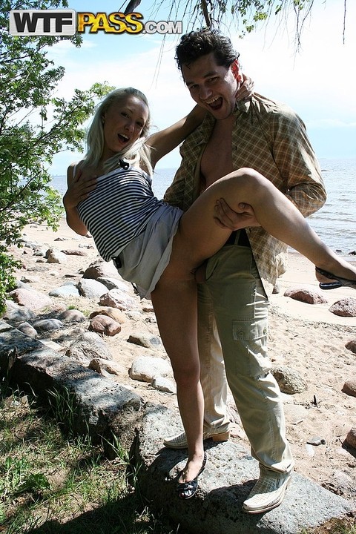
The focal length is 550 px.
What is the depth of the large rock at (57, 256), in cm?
997.7
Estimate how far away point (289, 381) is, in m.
4.801
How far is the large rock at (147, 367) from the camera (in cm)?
462.5
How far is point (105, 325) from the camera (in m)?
5.551
